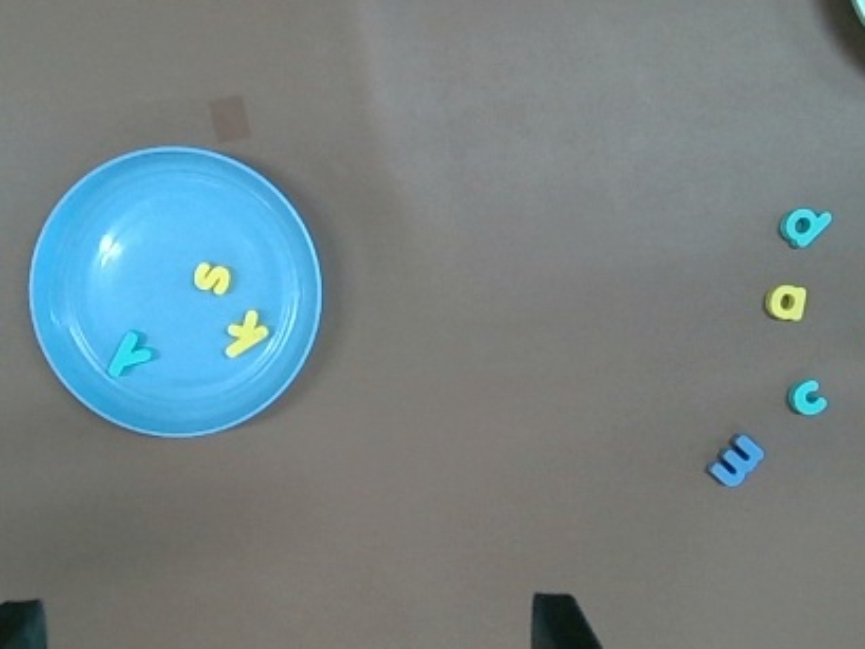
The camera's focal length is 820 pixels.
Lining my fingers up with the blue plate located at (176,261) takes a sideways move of 10.8 cm left.
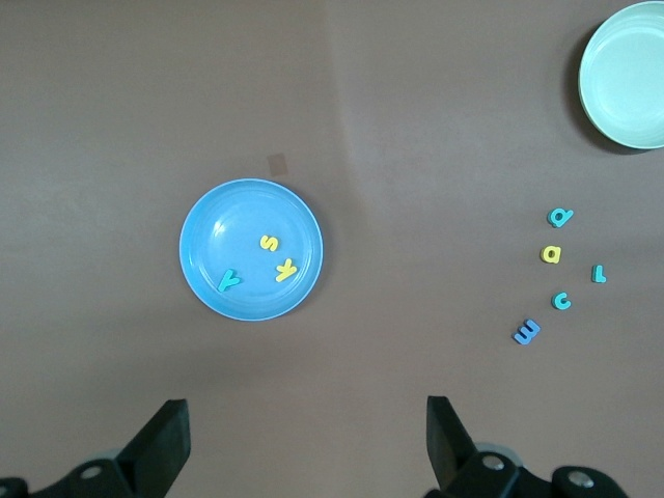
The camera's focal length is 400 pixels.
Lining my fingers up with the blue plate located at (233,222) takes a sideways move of 13.4 cm left.
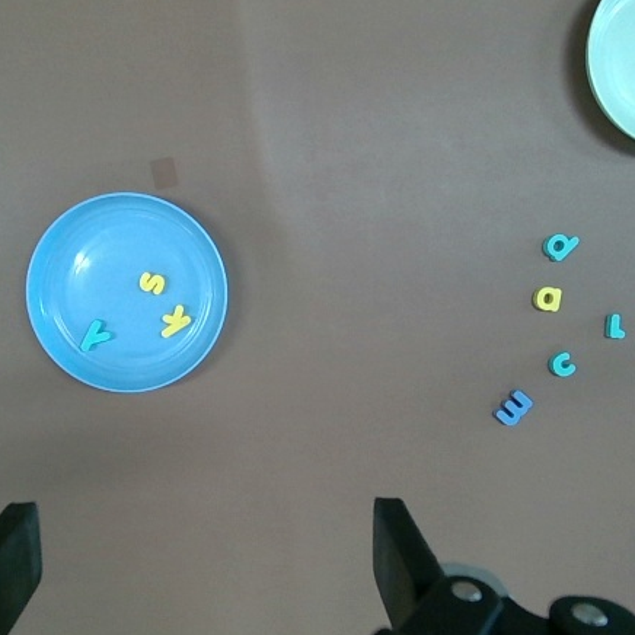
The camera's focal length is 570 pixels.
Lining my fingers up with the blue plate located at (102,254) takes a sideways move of 13.4 cm left.
